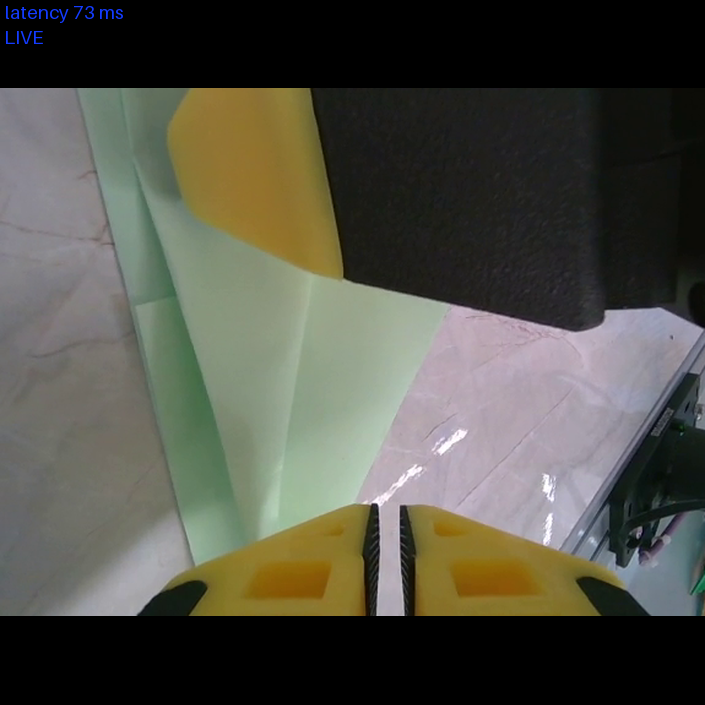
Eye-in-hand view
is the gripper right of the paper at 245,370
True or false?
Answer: true
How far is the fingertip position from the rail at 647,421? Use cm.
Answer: 34.4 cm
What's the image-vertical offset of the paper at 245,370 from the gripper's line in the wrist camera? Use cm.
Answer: 2.1 cm up
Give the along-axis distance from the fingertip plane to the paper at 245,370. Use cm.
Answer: 2.5 cm
